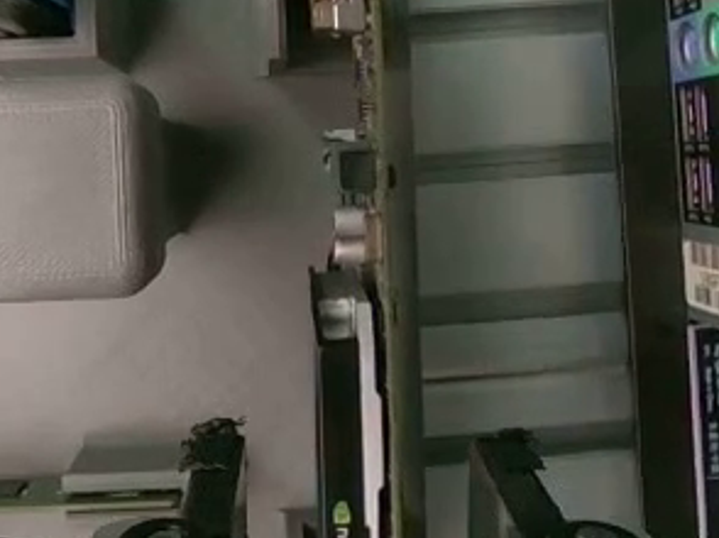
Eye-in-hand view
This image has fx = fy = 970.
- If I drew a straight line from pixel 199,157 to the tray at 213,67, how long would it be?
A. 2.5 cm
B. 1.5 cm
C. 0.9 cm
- A. 2.5 cm
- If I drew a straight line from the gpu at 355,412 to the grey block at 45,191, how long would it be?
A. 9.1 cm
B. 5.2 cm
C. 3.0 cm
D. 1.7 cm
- A. 9.1 cm
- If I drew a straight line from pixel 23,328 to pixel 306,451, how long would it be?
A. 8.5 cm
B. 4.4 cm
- A. 8.5 cm
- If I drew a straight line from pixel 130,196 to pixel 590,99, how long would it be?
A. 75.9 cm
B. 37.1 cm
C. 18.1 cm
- C. 18.1 cm
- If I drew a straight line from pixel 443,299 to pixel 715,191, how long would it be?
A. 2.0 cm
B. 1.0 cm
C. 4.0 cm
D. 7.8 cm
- D. 7.8 cm
